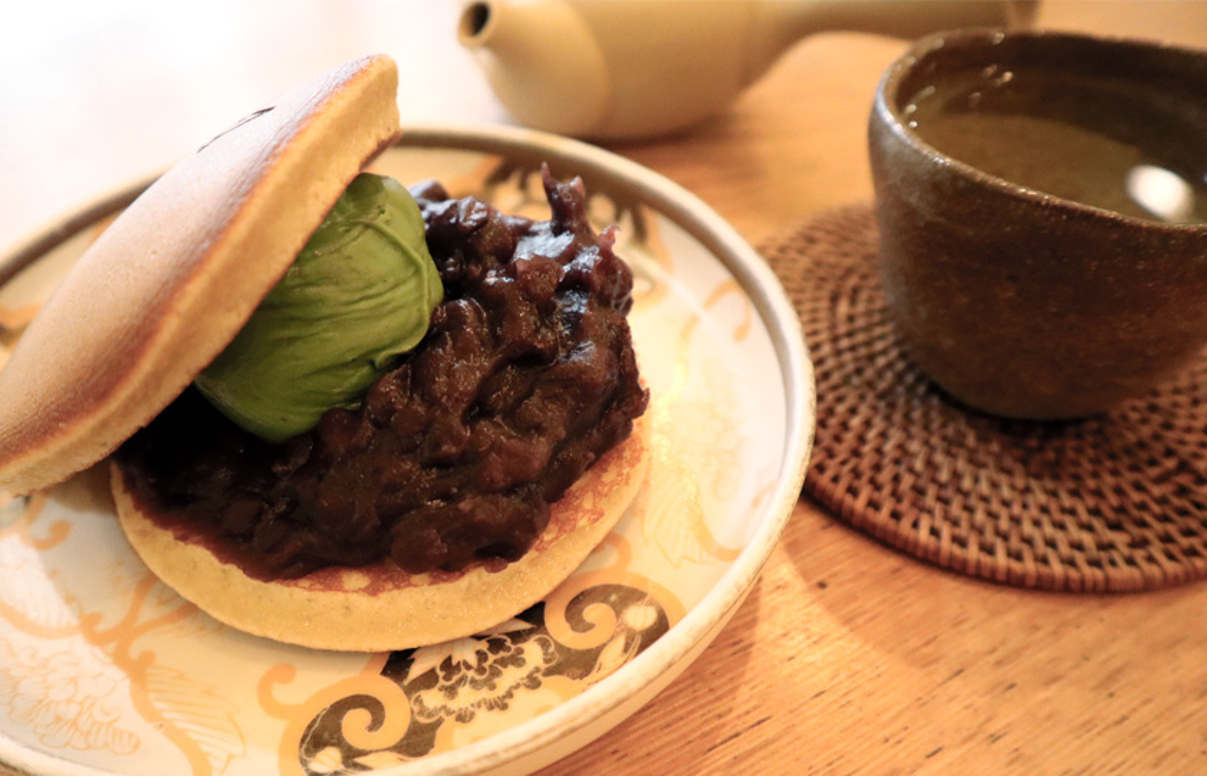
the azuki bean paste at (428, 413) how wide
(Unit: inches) 3.6in
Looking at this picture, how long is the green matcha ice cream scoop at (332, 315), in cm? 5.0cm
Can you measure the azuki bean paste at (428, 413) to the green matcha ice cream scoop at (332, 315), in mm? 24mm
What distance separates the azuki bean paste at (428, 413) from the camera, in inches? 6.6in
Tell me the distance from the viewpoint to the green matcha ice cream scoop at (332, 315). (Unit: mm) 163mm
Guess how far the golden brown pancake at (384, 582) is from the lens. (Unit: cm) 17.3cm
